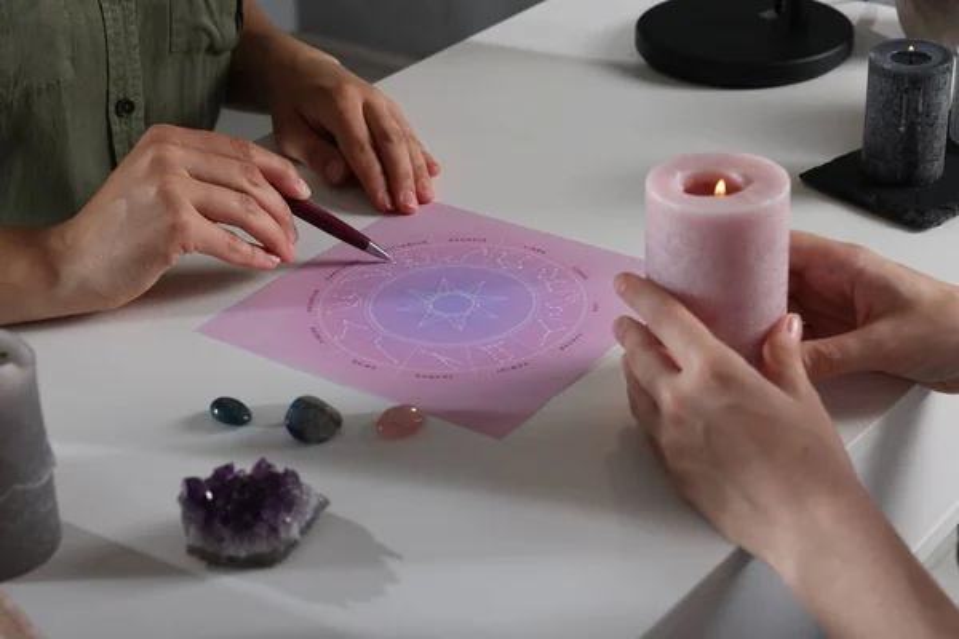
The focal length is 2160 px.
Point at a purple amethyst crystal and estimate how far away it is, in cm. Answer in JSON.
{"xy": [248, 515], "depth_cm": 101.0}
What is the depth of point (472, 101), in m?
1.464
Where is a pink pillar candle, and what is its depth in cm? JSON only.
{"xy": [721, 243], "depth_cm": 103.4}
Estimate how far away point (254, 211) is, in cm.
122.4
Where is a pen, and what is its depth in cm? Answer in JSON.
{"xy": [336, 227], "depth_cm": 125.7}
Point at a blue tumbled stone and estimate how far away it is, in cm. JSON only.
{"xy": [312, 420], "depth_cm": 108.5}
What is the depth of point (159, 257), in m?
1.190
